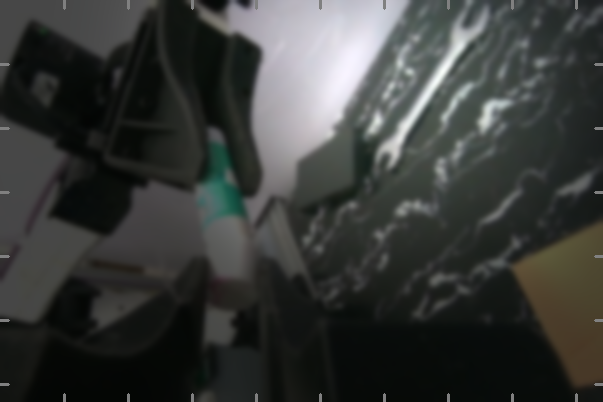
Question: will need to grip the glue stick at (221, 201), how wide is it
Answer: ~0.020 m

